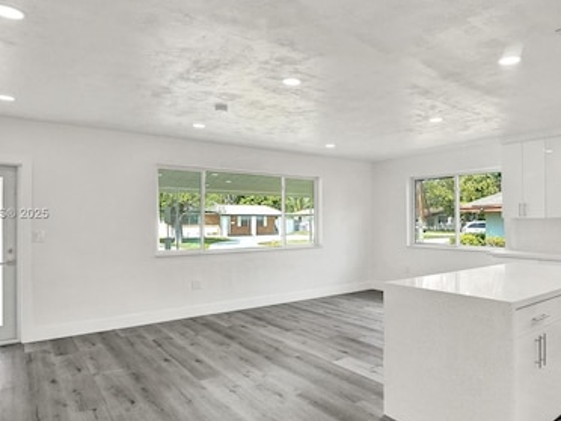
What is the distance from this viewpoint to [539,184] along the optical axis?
493 centimetres

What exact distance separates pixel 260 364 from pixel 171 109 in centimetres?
274

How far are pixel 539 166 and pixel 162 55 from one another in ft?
15.2

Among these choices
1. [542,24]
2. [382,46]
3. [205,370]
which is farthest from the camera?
[205,370]

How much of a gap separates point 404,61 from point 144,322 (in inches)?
181

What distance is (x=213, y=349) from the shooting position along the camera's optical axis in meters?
4.50

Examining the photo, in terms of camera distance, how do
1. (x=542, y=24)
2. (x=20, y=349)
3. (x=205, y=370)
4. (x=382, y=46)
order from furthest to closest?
(x=20, y=349) > (x=205, y=370) > (x=382, y=46) > (x=542, y=24)

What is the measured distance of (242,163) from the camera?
257 inches

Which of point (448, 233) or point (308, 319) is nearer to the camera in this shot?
point (308, 319)

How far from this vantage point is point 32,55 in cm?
318

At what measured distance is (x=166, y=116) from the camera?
4836 mm

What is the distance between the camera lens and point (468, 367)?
2196 millimetres

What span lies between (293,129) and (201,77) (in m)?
1.93

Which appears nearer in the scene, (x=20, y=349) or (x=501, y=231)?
(x=20, y=349)

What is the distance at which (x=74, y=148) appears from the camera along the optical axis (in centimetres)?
540

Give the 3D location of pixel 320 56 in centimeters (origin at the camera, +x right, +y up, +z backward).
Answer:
(30, 109, -292)

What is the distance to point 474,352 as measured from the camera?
217cm

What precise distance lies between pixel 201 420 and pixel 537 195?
4.68 m

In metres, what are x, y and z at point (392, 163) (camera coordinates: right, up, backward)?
(2.15, 0.88, -7.53)

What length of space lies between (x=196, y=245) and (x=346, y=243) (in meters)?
2.83

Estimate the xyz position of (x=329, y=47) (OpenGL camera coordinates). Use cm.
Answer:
(35, 110, -276)

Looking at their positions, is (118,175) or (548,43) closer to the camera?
(548,43)

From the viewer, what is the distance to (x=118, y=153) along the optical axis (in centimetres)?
564
